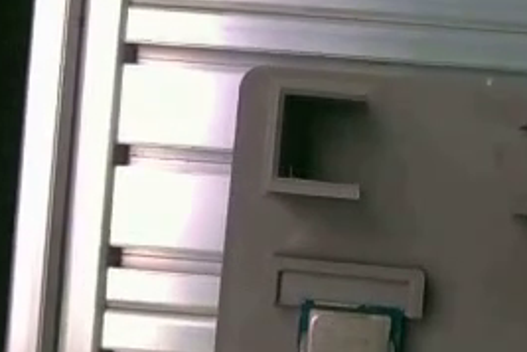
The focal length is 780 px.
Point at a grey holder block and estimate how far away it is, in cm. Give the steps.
Location: (346, 283)
Edges: (275, 281), (422, 294)
Size in the image = √((422 - 275)² + (294 - 281)²) = 148 px
Physical size ≈ 5.4 cm
Depth = focal length × physical size / size in the image = 780 × 5.4 / 148 = 28.5 cm
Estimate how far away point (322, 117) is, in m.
0.301
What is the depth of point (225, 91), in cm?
30.7
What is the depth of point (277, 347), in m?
0.295
